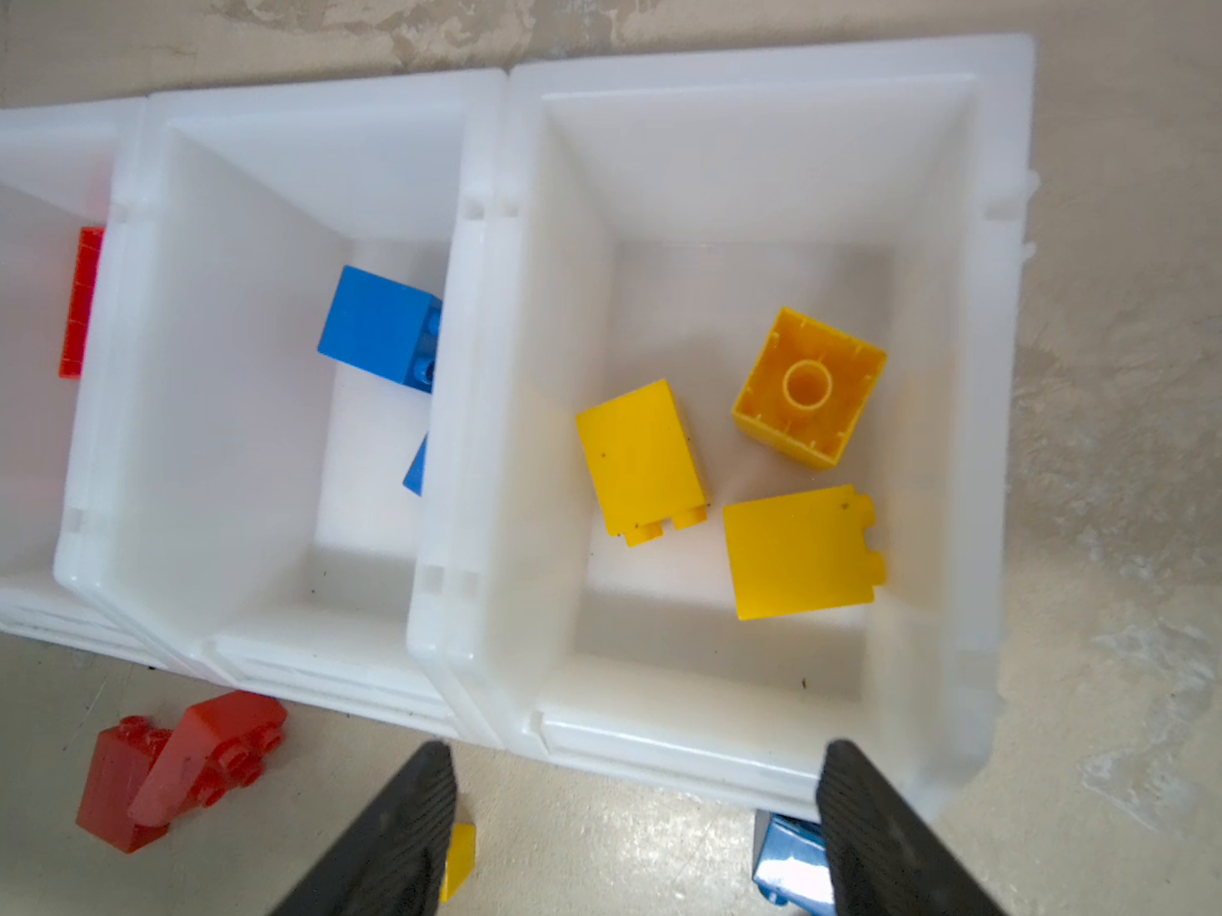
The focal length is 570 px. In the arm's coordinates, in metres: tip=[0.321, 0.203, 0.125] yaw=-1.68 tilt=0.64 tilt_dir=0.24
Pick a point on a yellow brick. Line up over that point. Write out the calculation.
Yellow brick: at (632, 435)
Spot straight below the gripper: (707, 652)
Gap right in the image ≈ -0.018 m
Gap up in the image ≈ 0.067 m
Image right, in the arm's axes = (cos(yaw), sin(yaw)) = (cos(-1.68), sin(-1.68)) = (-0.109, -0.994)
Image up, in the arm's axes = (-sin(yaw), cos(yaw)) = (0.994, -0.109)
Move = gap right · image right + gap up · image up = -0.018 · (-0.109, -0.994) + 0.067 · (0.994, -0.109) = (0.069, 0.011) m
New position = tip + move = (0.321, 0.203) + (0.069, 0.011) = (0.390, 0.214) m
Length of the move = √(0.069² + 0.011²) = 0.070 m
Lined up to begin with (within 0.02 m)? 0.070 ≥ 0.02, so no
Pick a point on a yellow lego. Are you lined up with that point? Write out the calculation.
Yellow lego: at (815, 372)
Spot straight below the gripper: (707, 652)
Gap right in the image ≈ 0.036 m
Gap up in the image ≈ 0.080 m
Image right, in the arm's axes = (cos(yaw), sin(yaw)) = (cos(-1.68), sin(-1.68)) = (-0.109, -0.994)
Image up, in the arm's axes = (-sin(yaw), cos(yaw)) = (0.994, -0.109)
Move = gap right · image right + gap up · image up = 0.036 · (-0.109, -0.994) + 0.080 · (0.994, -0.109) = (0.076, -0.045) m
New position = tip + move = (0.321, 0.203) + (0.076, -0.045) = (0.397, 0.158) m
Length of the move = √(0.076² + (-0.045)²) = 0.088 m
Lined up (within 0.02 m)? 0.088 ≥ 0.02, so no
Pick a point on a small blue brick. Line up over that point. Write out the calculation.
Small blue brick: at (382, 327)
Spot straight below the gripper: (707, 652)
Gap right in the image ≈ -0.110 m
Gap up in the image ≈ 0.108 m
Image right, in the arm's axes = (cos(yaw), sin(yaw)) = (cos(-1.68), sin(-1.68)) = (-0.109, -0.994)
Image up, in the arm's axes = (-sin(yaw), cos(yaw)) = (0.994, -0.109)
Move = gap right · image right + gap up · image up = -0.110 · (-0.109, -0.994) + 0.108 · (0.994, -0.109) = (0.119, 0.098) m
New position = tip + move = (0.321, 0.203) + (0.119, 0.098) = (0.440, 0.301) m
Length of the move = √(0.119² + 0.098²) = 0.154 m
Lined up to begin with (within 0.02 m)? 0.154 ≥ 0.02, so no
